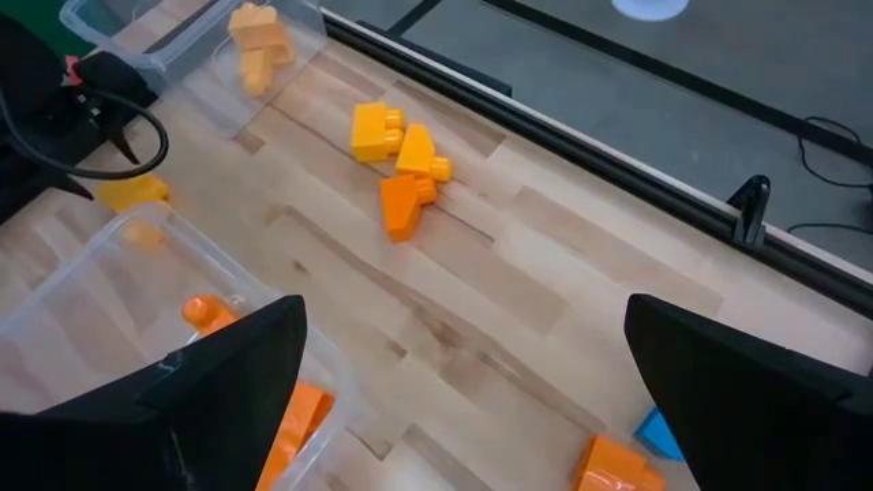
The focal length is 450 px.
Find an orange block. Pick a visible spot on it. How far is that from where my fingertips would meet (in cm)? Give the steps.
Where the fingertips would meet: pixel (478, 318), depth ~ 10.9 cm
Orange block: pixel (407, 191), depth ~ 46.9 cm
Forward = object depth - fingertip depth = 46.9 - 10.9 = 36.0 cm
Right of the fingertips ~ -4.0 cm
Down from the fingertips ~ -7.2 cm
Total distance = sqrt(forward**2 + right**2 + down**2) = sqrt(36.0**2 + (-4.0)**2 + (-7.2)**2) = 36.9 cm
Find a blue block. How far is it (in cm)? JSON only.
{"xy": [652, 434], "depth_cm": 34.2}
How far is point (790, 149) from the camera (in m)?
1.406
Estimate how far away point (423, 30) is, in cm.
186.7
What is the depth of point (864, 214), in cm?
128.0
